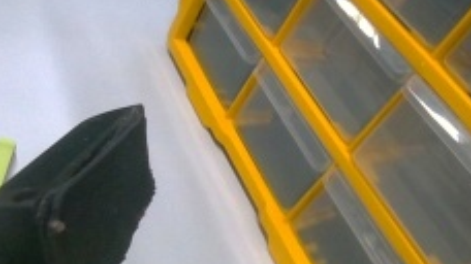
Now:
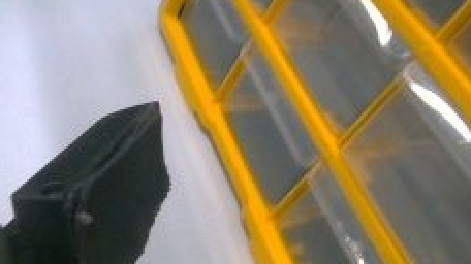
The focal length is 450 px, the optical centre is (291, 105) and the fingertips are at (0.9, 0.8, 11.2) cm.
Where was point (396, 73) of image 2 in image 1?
[400, 86]
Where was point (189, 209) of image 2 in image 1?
[207, 216]
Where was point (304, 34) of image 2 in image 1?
[308, 53]
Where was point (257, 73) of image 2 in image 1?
[269, 90]
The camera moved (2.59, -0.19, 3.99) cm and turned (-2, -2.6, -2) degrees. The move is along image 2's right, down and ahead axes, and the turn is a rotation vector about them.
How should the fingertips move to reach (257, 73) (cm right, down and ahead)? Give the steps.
In image 1: (269, 90)
Lens distortion: small
Corrected for the turn = (269, 90) rotated by (2, 2.6, 2) degrees = (290, 74)
Parallax in x = 290 - 257 = 33 px
Pixels from centre = 290 - 291 = -1 px
Depth = (focal length * move right - pixels from centre * move ahead) / parallax = (450 * 2.59 - (-1) * 3.99) / 33 = (1165.5 - (-3.99)) / 33 = 1169.49 / 33 = 35.4 cm
Right of the camera = (x - centre x) * depth / focal length = (257 - 291) * 35.4 / 450 = -2.7 cm
Down from the camera = (y - centre y) * depth / focal length = (73 - 105) * 35.4 / 450 = -2.5 cm
From the fingertips = (right, down, depth) - fingertips = (-2.7, -2.5, 35.4) - (0.9, 0.8, 11.2) = (-3.6, -3.3, 24.2) cm
Between the fingers? no
